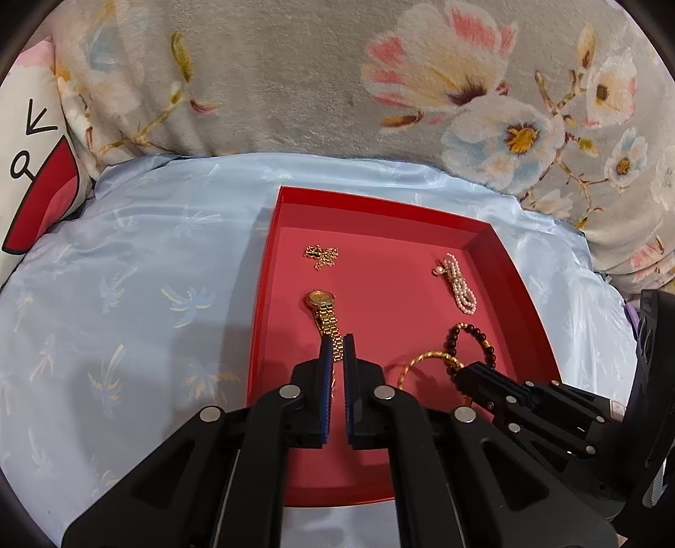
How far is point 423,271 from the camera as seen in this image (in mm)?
260

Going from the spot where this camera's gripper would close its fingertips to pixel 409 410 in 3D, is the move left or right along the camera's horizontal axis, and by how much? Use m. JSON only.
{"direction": "right", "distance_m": 0.020}

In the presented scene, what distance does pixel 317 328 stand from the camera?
19.6cm

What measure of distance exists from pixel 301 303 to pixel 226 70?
27.7cm

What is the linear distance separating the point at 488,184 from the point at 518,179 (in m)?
0.06

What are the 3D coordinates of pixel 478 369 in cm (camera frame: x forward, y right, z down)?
(15.2, 9.7, 6.7)

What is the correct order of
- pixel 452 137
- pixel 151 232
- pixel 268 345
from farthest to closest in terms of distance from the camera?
pixel 452 137
pixel 151 232
pixel 268 345

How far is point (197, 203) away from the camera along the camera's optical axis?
0.792ft

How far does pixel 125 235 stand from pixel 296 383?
24.3 cm

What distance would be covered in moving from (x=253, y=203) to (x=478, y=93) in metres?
0.32

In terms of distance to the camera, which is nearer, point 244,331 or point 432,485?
point 432,485

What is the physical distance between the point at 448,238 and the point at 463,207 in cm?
6.6

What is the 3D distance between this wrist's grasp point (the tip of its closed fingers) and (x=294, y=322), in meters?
0.07

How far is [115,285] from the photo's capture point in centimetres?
17.1

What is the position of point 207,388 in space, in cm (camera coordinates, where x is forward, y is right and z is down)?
(14.7, -8.8, 7.8)

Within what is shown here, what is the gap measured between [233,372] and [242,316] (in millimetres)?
46

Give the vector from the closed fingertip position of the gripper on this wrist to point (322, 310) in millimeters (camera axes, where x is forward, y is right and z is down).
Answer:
(65, -11, -7)

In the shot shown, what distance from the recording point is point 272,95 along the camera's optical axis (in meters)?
0.25

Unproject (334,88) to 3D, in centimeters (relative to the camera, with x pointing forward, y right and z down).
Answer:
(25.2, -0.4, -22.1)

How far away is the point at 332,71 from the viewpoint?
0.760 ft

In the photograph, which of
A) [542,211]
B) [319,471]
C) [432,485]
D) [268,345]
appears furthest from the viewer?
[542,211]

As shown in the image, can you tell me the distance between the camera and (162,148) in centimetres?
28.4

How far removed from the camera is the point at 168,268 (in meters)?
0.20

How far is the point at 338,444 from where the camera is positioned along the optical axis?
0.14 meters

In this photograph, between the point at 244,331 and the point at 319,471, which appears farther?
the point at 244,331

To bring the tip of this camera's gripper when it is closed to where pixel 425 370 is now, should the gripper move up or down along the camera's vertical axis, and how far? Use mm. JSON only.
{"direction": "down", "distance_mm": 43}

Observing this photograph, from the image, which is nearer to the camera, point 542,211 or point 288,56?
point 288,56
